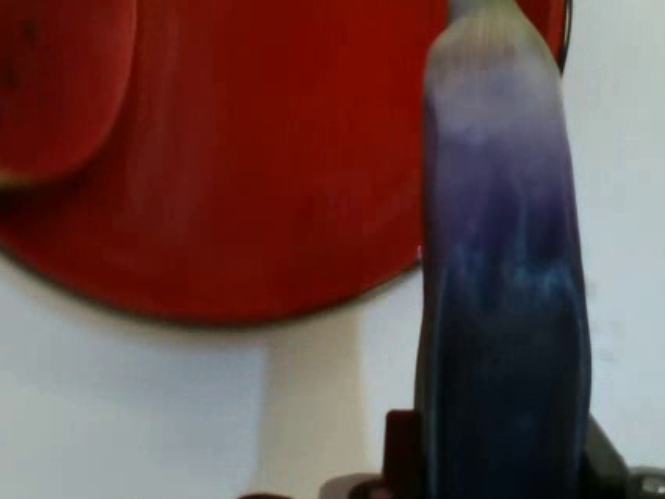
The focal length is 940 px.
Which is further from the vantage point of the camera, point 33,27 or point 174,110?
point 174,110

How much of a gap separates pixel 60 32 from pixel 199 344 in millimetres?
120

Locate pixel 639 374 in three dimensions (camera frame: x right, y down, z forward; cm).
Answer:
(11.1, 4.6, 34.6)

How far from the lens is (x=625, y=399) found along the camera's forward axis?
0.344m

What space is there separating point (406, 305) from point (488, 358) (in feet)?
0.695

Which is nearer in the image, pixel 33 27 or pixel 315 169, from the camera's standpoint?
pixel 33 27

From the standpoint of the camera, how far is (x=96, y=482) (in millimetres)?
341

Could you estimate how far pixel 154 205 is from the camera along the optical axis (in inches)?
13.98

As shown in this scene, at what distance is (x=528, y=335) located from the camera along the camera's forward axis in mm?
140

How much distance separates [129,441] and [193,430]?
0.94 inches

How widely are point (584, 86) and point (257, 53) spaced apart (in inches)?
4.94

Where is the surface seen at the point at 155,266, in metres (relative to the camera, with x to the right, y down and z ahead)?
(-0.065, 0.006, 0.346)

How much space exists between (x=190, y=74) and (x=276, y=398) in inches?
5.05

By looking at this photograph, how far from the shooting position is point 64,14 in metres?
0.325

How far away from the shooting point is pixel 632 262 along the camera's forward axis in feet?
1.161

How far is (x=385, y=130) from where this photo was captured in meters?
0.361

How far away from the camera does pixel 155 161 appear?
35.9 centimetres

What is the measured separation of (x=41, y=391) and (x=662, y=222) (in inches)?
9.39

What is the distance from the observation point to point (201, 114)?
363 mm

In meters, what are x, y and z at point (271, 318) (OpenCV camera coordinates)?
(-0.022, 0.025, 0.341)
